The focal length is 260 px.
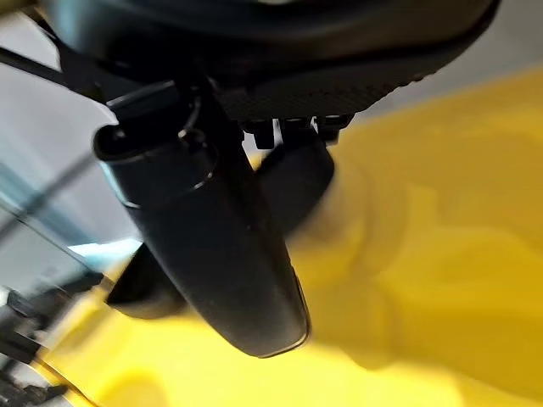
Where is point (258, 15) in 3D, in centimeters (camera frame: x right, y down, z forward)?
(-0.2, -3.2, 4.1)

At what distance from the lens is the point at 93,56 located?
0.048 meters

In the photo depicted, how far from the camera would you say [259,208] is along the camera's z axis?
70 millimetres

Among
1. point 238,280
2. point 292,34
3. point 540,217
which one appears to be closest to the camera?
point 292,34

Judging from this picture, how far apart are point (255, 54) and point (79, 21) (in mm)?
30

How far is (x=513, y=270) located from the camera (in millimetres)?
161

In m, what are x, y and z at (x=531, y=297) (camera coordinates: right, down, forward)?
(0.152, 0.049, 0.147)

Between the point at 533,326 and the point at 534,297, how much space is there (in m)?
0.018

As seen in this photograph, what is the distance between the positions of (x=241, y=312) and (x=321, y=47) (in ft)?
0.224

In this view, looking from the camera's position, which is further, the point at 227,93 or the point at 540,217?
the point at 540,217

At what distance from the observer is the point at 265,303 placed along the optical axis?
76 millimetres

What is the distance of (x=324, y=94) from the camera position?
0.060m

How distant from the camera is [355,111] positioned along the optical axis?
0.067m

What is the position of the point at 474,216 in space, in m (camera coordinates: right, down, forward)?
(0.155, 0.003, 0.194)

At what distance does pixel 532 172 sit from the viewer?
0.192 m

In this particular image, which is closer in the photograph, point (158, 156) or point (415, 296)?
point (158, 156)

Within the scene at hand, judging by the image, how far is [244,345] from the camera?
0.086 m

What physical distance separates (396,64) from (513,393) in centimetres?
17.1

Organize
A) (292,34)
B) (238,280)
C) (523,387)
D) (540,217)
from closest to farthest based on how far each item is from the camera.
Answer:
1. (292,34)
2. (238,280)
3. (523,387)
4. (540,217)

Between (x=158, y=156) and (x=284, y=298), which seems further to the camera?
(x=284, y=298)

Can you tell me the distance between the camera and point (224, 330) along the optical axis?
0.263 ft

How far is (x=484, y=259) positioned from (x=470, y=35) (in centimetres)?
17.9
